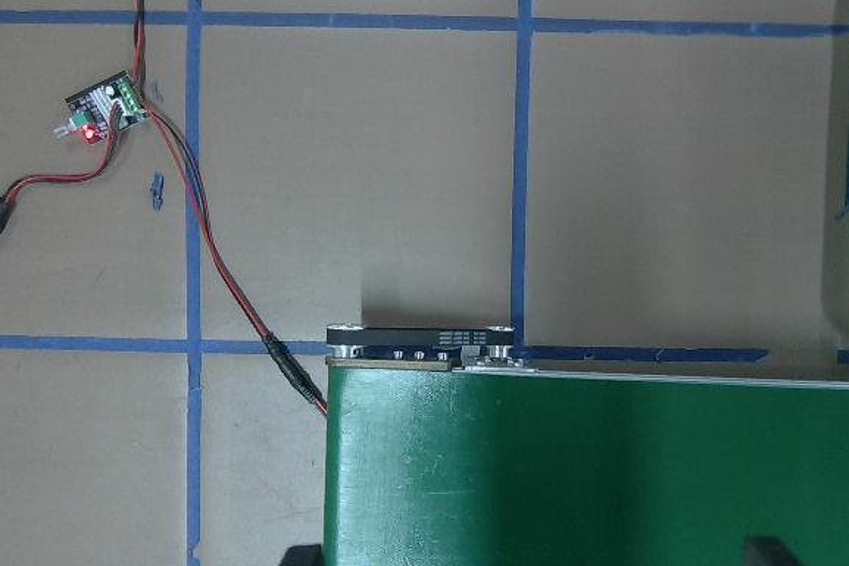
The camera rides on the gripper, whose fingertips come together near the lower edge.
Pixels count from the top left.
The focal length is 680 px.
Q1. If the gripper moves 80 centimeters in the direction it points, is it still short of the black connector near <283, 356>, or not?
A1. No.

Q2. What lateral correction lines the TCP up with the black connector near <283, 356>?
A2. Close to 15.6 centimeters to the left.

